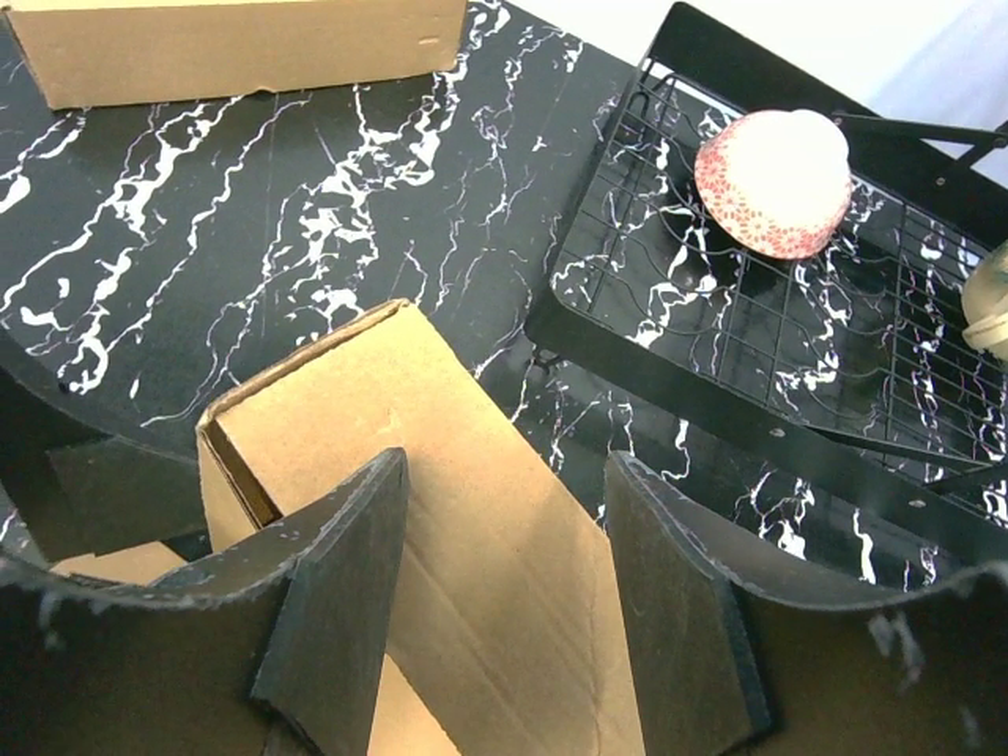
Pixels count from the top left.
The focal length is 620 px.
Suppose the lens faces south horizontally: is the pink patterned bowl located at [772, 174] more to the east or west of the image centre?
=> west
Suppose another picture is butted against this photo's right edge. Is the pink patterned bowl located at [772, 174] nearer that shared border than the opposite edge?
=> yes
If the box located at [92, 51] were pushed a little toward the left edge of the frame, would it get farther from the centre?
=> yes
